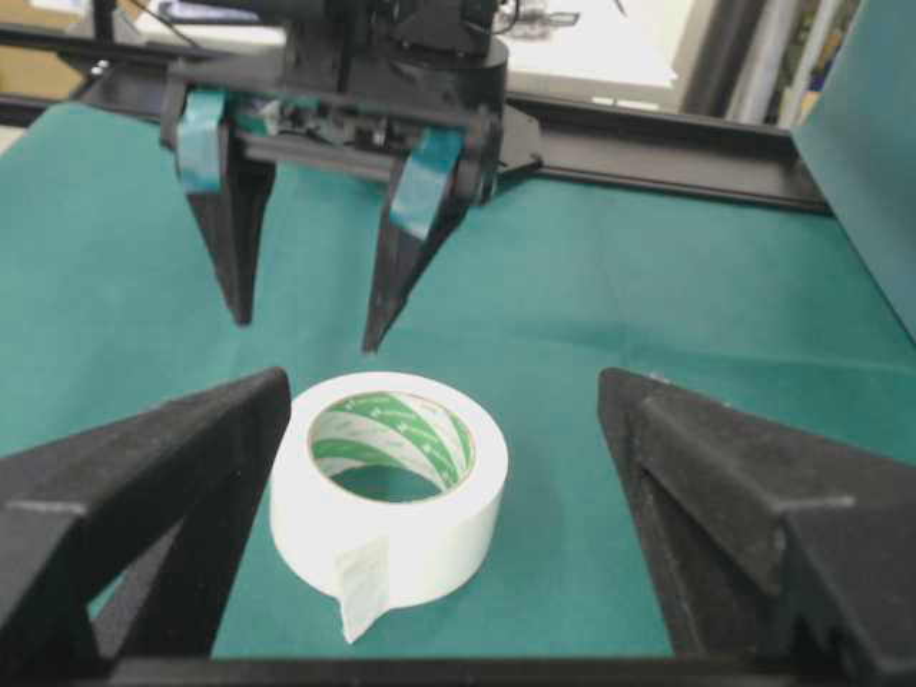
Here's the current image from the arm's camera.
- How broad is the roll?
- 11.7 centimeters
- Tell me: the roll or the black frame rail, which is nearer the camera?
- the roll
